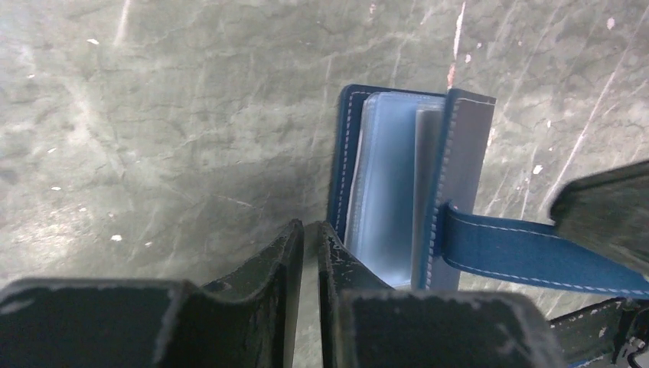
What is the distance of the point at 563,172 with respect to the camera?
22.3cm

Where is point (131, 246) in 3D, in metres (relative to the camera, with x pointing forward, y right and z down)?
(0.126, -0.074, 0.023)

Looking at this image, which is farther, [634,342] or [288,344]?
[634,342]

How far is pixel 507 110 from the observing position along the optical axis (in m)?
0.18

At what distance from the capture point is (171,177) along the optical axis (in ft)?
0.41

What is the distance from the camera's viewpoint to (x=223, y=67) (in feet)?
0.40

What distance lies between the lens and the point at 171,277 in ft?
0.45

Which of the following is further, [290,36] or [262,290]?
[290,36]

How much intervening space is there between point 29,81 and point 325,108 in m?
0.10

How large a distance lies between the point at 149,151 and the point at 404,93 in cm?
10.8

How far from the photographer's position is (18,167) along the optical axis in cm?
10.6

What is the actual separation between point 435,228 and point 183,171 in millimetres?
96

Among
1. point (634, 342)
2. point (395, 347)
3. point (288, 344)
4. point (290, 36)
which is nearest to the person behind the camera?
point (395, 347)

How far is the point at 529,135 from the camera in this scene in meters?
0.20

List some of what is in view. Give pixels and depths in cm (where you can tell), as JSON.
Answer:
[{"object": "card holder", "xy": [386, 185], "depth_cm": 15.2}, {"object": "grey card", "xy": [425, 192]}]

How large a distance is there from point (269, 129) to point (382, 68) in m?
0.06

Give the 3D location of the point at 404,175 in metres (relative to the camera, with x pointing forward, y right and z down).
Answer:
(0.153, 0.037, -0.005)

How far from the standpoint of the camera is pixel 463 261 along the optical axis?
108 millimetres
